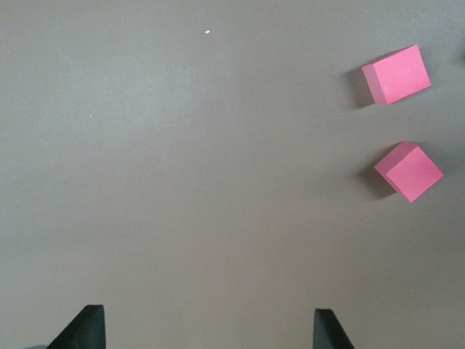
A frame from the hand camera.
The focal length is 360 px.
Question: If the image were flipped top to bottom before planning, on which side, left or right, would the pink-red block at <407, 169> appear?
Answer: Right.

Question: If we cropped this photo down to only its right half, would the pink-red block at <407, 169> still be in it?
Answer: Yes.

